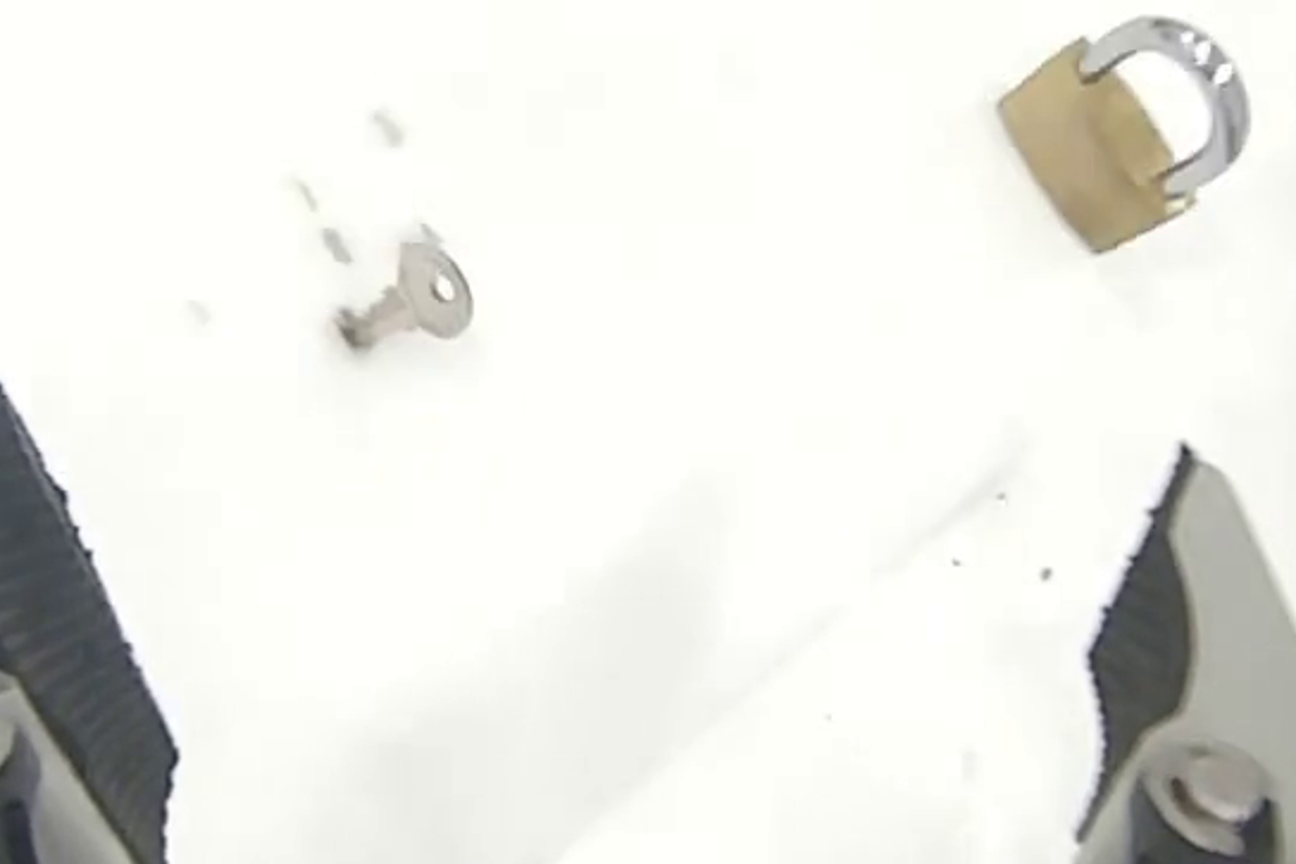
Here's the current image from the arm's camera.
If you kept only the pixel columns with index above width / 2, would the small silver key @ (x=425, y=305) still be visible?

No.

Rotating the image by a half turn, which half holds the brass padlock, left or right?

Left.

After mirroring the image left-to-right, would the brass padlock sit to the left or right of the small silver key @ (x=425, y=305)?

Left.

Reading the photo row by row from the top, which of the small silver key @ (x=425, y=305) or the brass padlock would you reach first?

The brass padlock.

